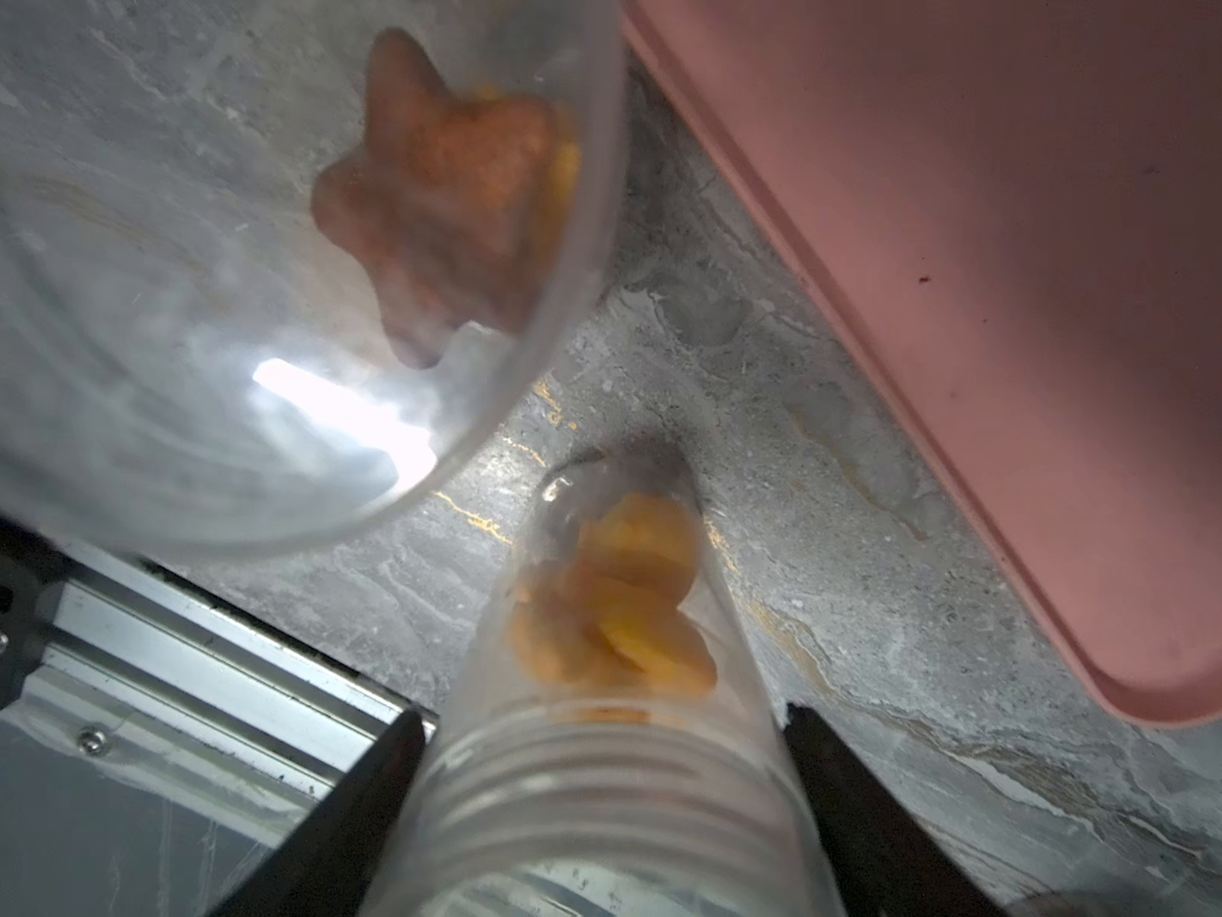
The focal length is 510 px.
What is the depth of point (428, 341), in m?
0.095
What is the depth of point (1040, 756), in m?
0.193
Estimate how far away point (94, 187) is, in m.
0.152
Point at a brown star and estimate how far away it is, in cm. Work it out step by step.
Location: (441, 200)
Endpoints: (330, 166), (543, 255)
Size in pixels = sqrt((543 - 330)^2 + (255 - 166)^2) = 231 px
Real size: about 3.8 cm
Depth = focal length * real size / size in pixels = 510 * 3.8 / 231 = 8.4 cm
